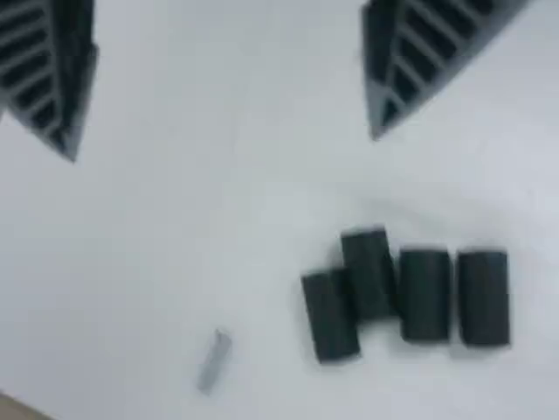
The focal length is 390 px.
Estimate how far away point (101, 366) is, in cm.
29.1
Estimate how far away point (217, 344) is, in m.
0.297
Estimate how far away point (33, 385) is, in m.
0.285
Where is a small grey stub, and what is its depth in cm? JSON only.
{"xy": [211, 360], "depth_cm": 29.5}
